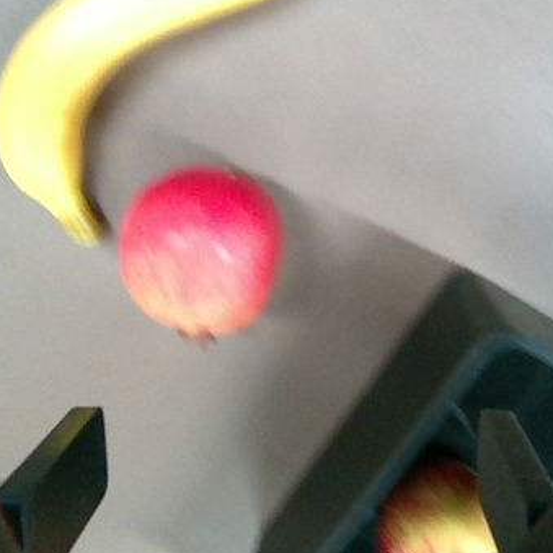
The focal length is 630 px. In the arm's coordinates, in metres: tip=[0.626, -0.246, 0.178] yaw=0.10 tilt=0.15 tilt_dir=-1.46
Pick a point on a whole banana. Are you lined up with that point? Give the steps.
Whole banana: pixel (116, 17)
Spot straight below the gripper: (311, 240)
Offset right in the image ≈ -0.082 m
Offset up in the image ≈ 0.116 m
Image right, in the arm's axes = (cos(yaw), sin(yaw)) = (cos(0.10), sin(0.10)) = (0.995, 0.100)
Image up, in the arm's axes = (-sin(yaw), cos(yaw)) = (-0.100, 0.995)
Move = offset right * image right + offset up * image up = -0.082 * (0.995, 0.100) + 0.116 * (-0.100, 0.995) = (-0.093, 0.107) m
New position = tip + move = (0.626, -0.246) + (-0.093, 0.107) = (0.533, -0.139) m
Distance to move = sqrt((-0.093)^2 + 0.107^2) = 0.142 m
Lined up (within 0.02 m)? 0.142 >= 0.02, so no
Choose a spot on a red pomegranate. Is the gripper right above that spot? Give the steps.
Red pomegranate: pixel (199, 252)
Spot straight below the gripper: (311, 240)
Offset right in the image ≈ -0.046 m
Offset up in the image ≈ 0.017 m
Image right, in the arm's axes = (cos(yaw), sin(yaw)) = (cos(0.10), sin(0.10)) = (0.995, 0.100)
Image up, in the arm's axes = (-sin(yaw), cos(yaw)) = (-0.100, 0.995)
Move = offset right * image right + offset up * image up = -0.046 * (0.995, 0.100) + 0.017 * (-0.100, 0.995) = (-0.047, 0.012) m
New position = tip + move = (0.626, -0.246) + (-0.047, 0.012) = (0.579, -0.234) m
Distance to move = sqrt((-0.047)^2 + 0.012^2) = 0.049 m
Lined up (within 0.02 m)? 0.049 >= 0.02, so no
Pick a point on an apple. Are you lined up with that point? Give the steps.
Apple: pixel (428, 534)
Spot straight below the gripper: (311, 240)
Offset right in the image ≈ 0.057 m
Offset up in the image ≈ -0.141 m
Image right, in the arm's axes = (cos(yaw), sin(yaw)) = (cos(0.10), sin(0.10)) = (0.995, 0.100)
Image up, in the arm's axes = (-sin(yaw), cos(yaw)) = (-0.100, 0.995)
Move = offset right * image right + offset up * image up = 0.057 * (0.995, 0.100) + (-0.141) * (-0.100, 0.995) = (0.071, -0.135) m
New position = tip + move = (0.626, -0.246) + (0.071, -0.135) = (0.697, -0.381) m
Distance to move = sqrt(0.071^2 + (-0.135)^2) = 0.153 m
Lined up (within 0.02 m)? 0.153 >= 0.02, so no
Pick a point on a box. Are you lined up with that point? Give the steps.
Box: pixel (509, 366)
Spot straight below the gripper: (311, 240)
Offset right in the image ≈ 0.111 m
Offset up in the image ≈ -0.076 m
Image right, in the arm's axes = (cos(yaw), sin(yaw)) = (cos(0.10), sin(0.10)) = (0.995, 0.100)
Image up, in the arm's axes = (-sin(yaw), cos(yaw)) = (-0.100, 0.995)
Move = offset right * image right + offset up * image up = 0.111 * (0.995, 0.100) + (-0.076) * (-0.100, 0.995) = (0.118, -0.065) m
New position = tip + move = (0.626, -0.246) + (0.118, -0.065) = (0.744, -0.311) m
Distance to move = sqrt(0.118^2 + (-0.065)^2) = 0.135 m
Lined up (within 0.02 m)? 0.135 >= 0.02, so no
